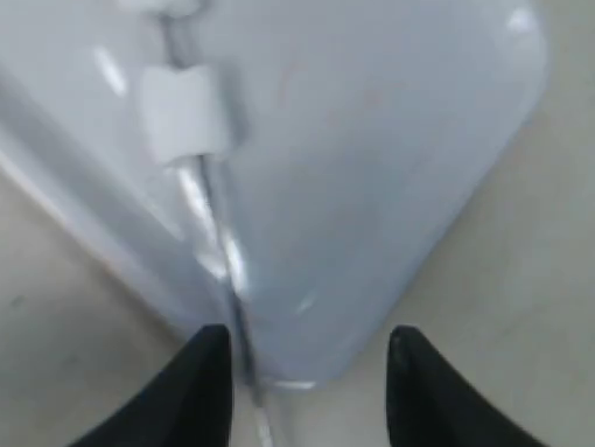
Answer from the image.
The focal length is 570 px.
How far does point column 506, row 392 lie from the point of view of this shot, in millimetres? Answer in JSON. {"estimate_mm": 214}
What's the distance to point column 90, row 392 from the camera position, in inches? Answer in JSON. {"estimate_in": 5.4}
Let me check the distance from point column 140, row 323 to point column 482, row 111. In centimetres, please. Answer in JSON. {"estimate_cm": 14.5}
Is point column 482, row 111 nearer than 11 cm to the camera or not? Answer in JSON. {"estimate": false}
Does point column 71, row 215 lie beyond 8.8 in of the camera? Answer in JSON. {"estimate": false}
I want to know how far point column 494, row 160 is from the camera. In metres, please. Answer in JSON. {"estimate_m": 0.222}
